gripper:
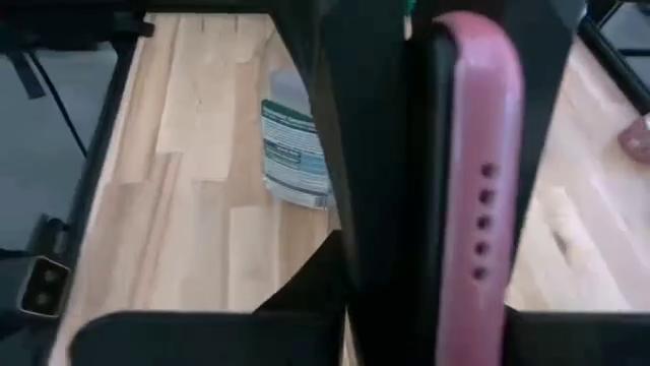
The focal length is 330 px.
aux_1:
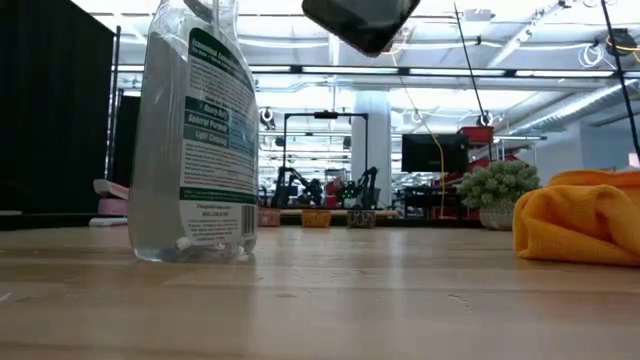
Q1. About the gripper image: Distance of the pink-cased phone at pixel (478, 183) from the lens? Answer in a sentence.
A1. The depth is 4.5 cm.

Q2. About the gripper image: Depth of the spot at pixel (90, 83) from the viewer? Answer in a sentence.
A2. The camera is 42.2 cm from the spot at pixel (90, 83).

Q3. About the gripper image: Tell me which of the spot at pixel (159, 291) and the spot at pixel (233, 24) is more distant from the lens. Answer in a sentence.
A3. The farther one is the spot at pixel (233, 24).

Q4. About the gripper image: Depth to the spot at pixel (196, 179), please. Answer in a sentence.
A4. The spot at pixel (196, 179) sits about 36.3 cm away.

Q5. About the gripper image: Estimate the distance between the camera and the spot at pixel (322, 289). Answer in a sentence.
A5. I'd estimate 6.6 cm.

